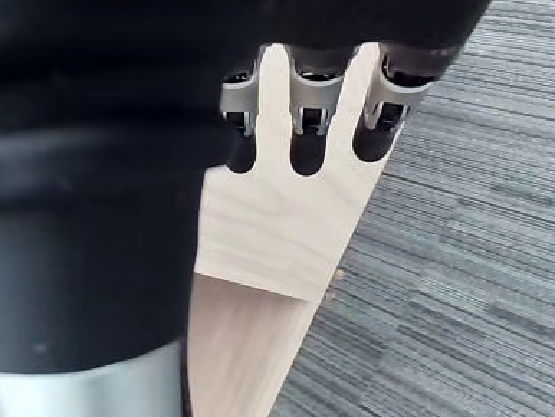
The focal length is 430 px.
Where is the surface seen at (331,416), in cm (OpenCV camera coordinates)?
(7.7, 29.7, 59.1)

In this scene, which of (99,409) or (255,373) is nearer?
(99,409)

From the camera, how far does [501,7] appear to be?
0.653 m

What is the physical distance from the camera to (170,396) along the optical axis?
6.3 cm

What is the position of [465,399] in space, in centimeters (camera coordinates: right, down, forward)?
(23.4, 23.8, 52.9)

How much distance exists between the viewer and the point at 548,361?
507mm

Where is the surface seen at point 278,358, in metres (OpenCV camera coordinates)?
(0.001, 0.219, 0.610)

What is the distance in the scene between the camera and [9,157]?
0.048m

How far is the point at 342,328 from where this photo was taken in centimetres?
62.1

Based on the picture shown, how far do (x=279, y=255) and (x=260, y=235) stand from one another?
58 mm

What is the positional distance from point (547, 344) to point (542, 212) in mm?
159

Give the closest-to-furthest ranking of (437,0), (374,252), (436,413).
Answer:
(437,0) → (436,413) → (374,252)

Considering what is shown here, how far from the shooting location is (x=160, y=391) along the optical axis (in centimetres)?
6.1

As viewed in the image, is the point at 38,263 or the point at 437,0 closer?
the point at 38,263

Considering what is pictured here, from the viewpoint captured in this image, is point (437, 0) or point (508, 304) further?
point (508, 304)

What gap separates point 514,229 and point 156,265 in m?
0.593

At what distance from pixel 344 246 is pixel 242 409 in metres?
0.284

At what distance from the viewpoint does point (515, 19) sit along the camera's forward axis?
2.101 feet

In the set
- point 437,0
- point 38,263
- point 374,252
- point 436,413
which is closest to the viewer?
point 38,263

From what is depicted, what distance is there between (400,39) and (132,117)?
57 mm

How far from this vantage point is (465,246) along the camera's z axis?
1.915 feet

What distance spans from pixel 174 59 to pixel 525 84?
660 mm

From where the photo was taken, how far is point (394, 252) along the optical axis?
2.037ft
